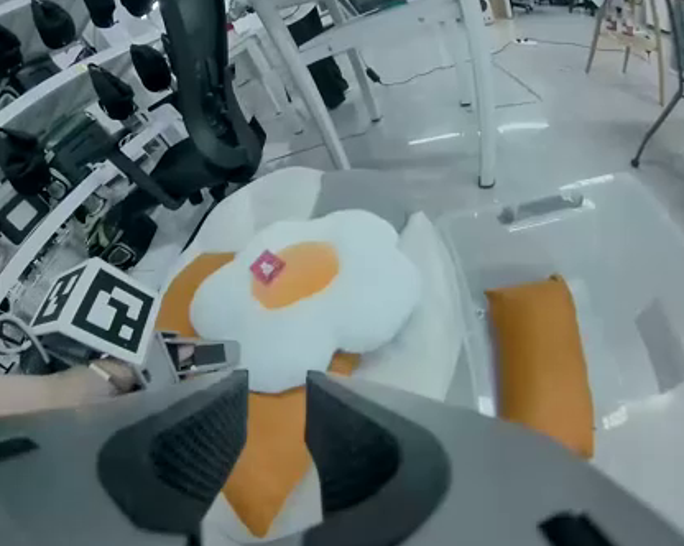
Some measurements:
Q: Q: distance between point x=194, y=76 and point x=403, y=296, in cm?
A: 74.6cm
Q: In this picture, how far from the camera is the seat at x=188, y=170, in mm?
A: 674mm
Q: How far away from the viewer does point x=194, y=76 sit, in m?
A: 0.477m
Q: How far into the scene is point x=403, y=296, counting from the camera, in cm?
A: 29.5cm
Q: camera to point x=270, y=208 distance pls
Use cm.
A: 68.1cm
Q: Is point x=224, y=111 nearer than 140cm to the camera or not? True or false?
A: true
